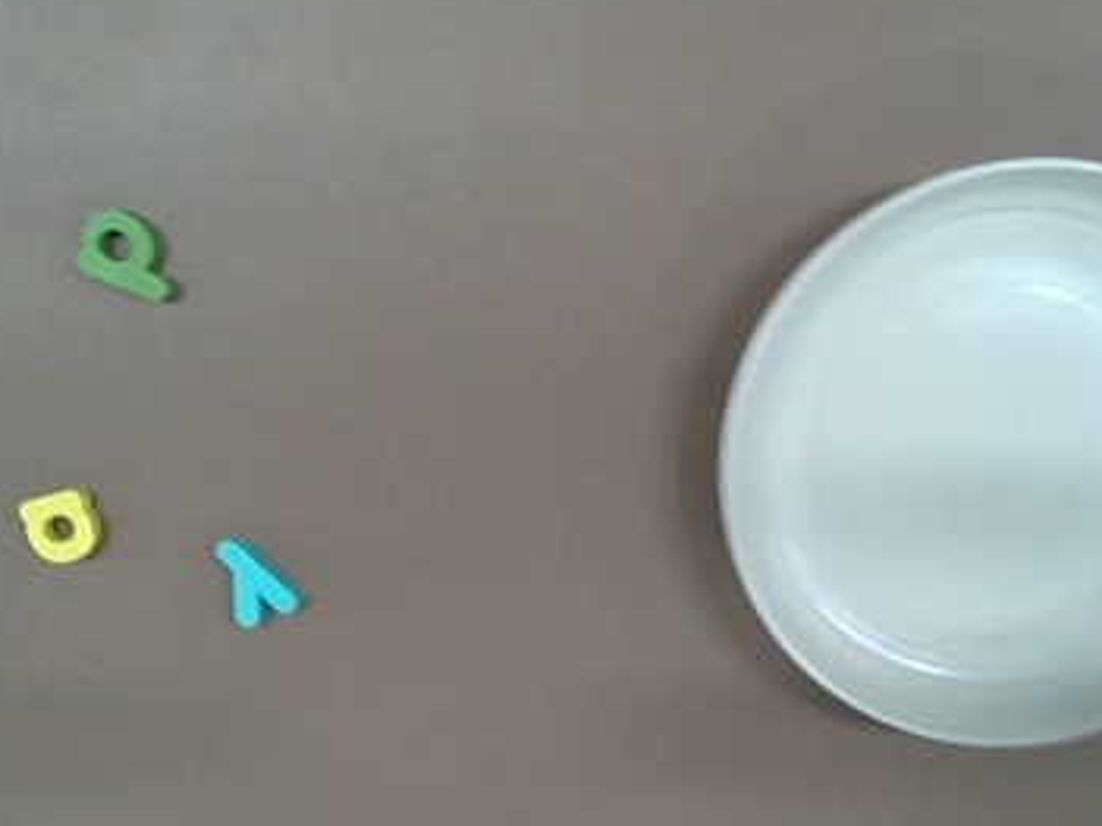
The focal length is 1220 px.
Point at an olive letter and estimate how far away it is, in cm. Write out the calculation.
Location: (127, 259)
Edge pixels: (82, 232), (163, 267)
Span in pixels = √((163 - 82)² + (267 - 232)²) = 88 px
Real span ≈ 2.9 cm
Distance = focal length · real span / span in pixels = 1220 · 2.9 / 88 = 40.2 cm
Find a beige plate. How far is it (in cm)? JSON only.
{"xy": [1028, 450], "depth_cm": 42.2}
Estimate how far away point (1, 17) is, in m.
0.402
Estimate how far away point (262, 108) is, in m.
0.406
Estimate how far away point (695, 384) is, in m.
0.424
